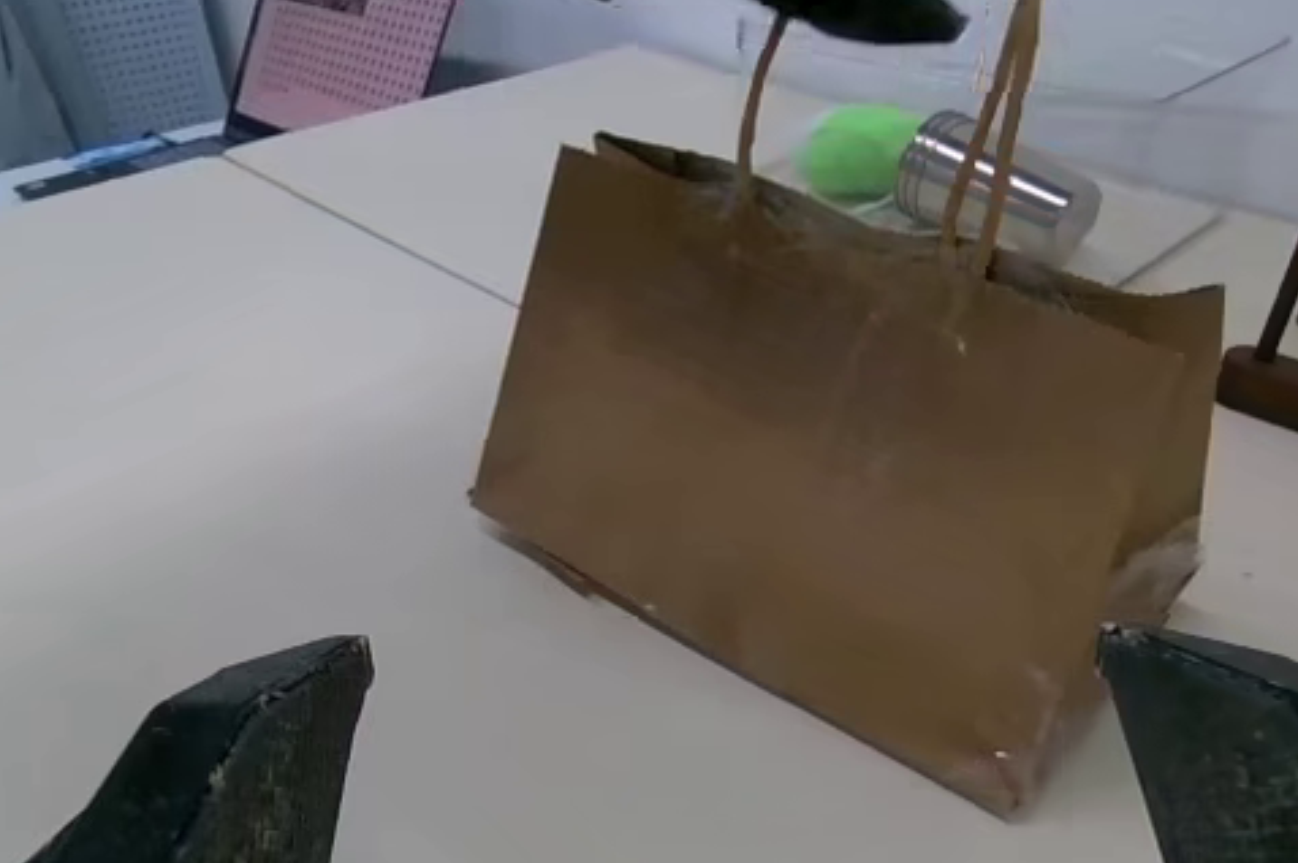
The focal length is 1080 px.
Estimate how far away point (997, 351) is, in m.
0.258
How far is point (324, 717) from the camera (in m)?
0.090
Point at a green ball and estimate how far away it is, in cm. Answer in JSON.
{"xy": [851, 156], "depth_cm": 59.9}
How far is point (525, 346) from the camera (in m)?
0.340
